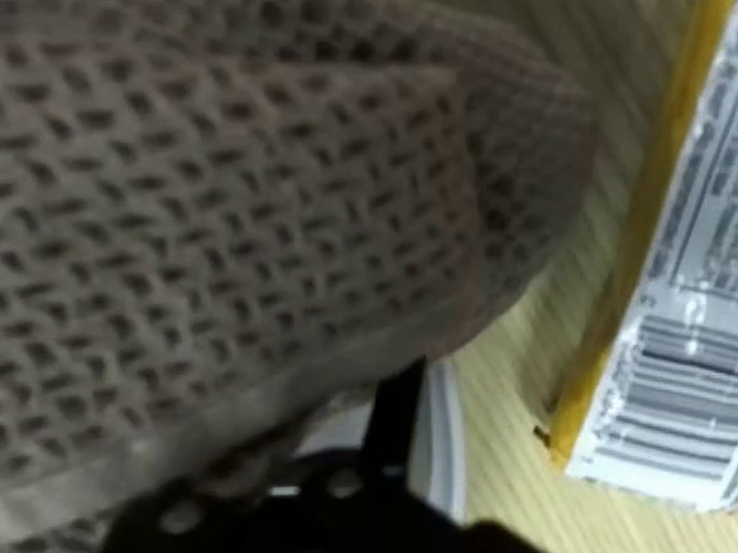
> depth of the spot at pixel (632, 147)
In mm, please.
The depth is 162 millimetres.
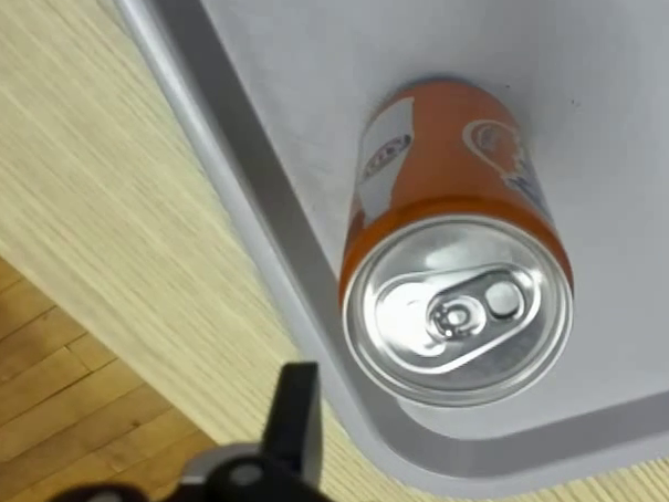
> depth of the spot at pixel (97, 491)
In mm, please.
The depth is 109 millimetres.
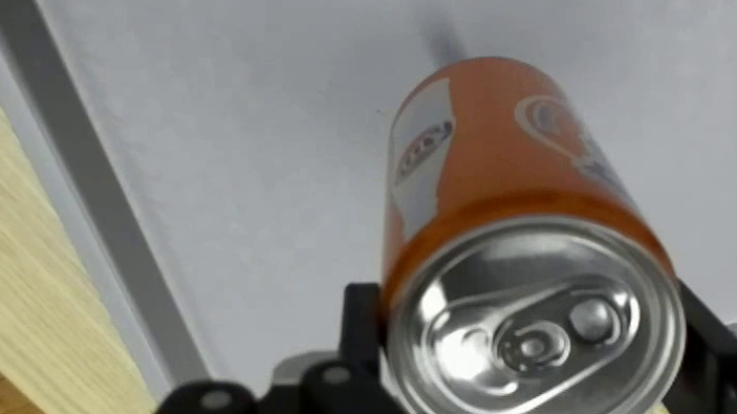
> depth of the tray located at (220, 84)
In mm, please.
The depth is 270 millimetres.
